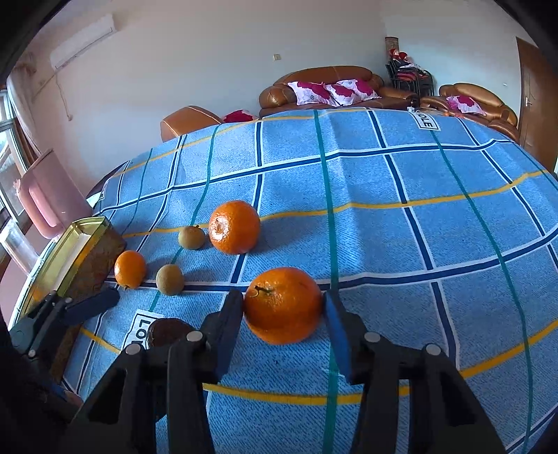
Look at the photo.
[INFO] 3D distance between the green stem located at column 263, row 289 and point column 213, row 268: 86 mm.
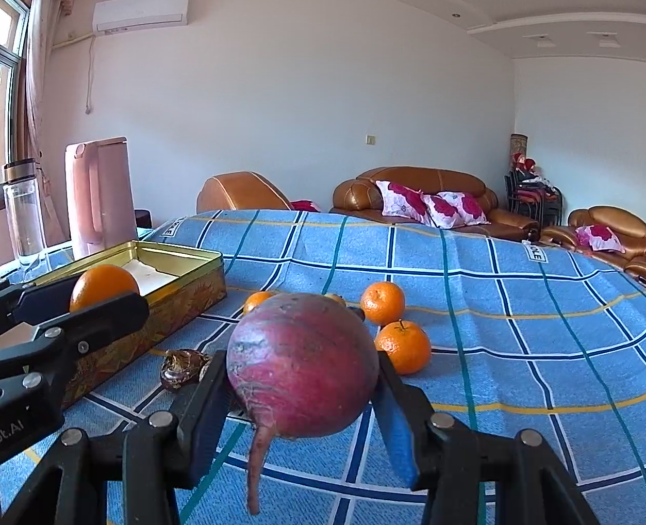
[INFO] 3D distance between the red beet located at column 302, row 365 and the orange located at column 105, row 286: 101 mm.
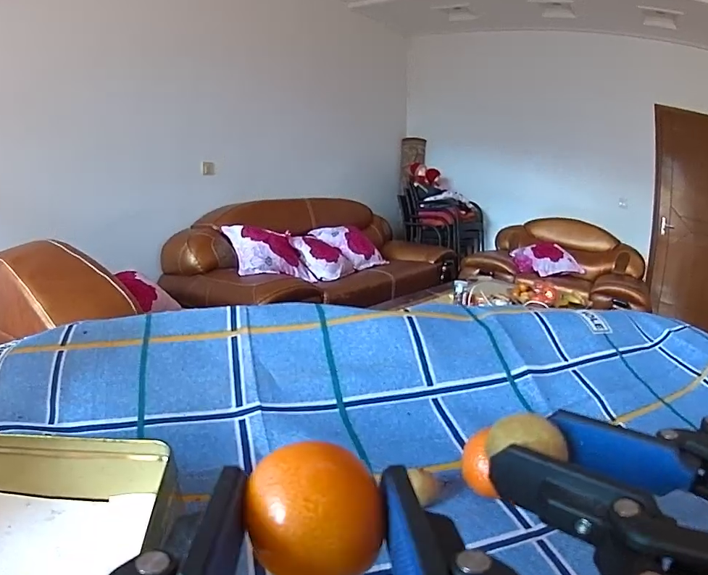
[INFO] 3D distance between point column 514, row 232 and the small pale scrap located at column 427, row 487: 3906 mm.
